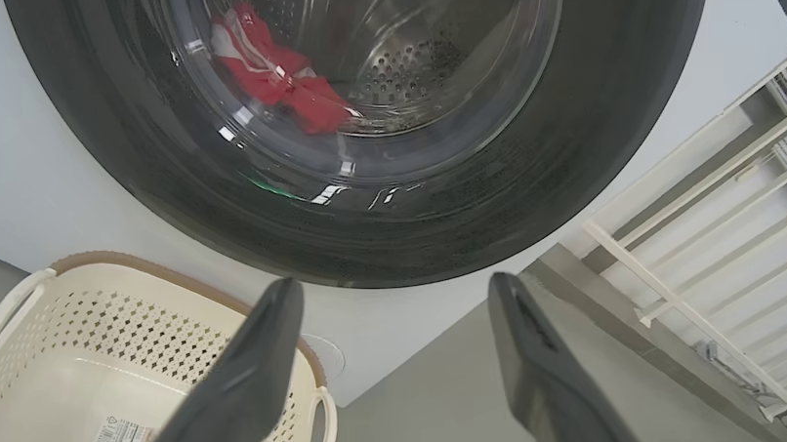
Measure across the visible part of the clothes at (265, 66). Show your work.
Actual span: about 14.3 cm
Edge pixels: (218, 20), (333, 131)
Span in the image = sqrt((333 - 218)^2 + (131 - 20)^2) = 160 px
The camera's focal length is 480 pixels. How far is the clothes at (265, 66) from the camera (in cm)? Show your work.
Depth = focal length * actual span / span in the image = 480 * 14.3 / 160 = 42.9 cm
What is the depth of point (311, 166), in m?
0.446
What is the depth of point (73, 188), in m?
0.434
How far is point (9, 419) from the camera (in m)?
0.424
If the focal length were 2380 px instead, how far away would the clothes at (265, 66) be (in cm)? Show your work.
Depth = focal length * actual span / span in the image = 2380 * 14.3 / 160 = 212.7 cm
